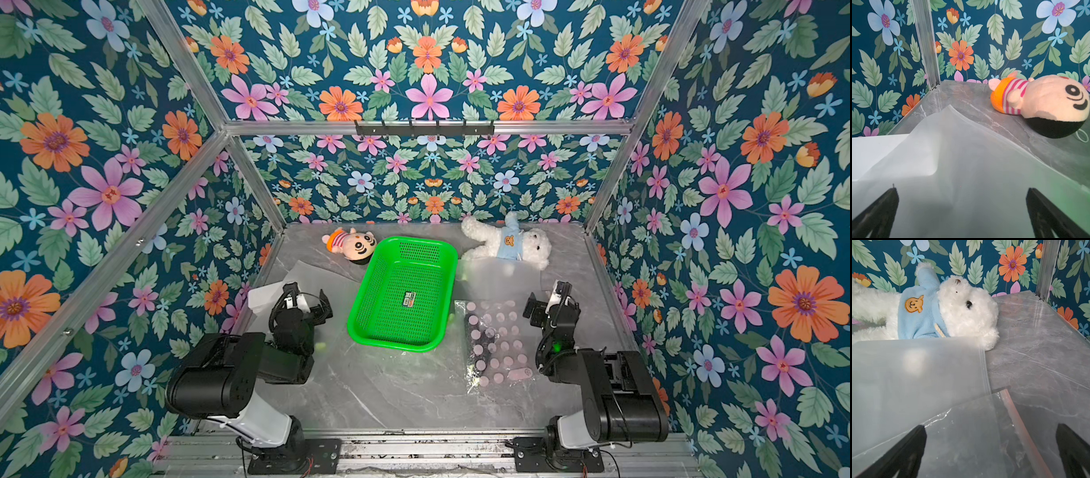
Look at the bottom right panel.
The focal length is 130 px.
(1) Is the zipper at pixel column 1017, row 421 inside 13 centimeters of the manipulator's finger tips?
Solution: Yes.
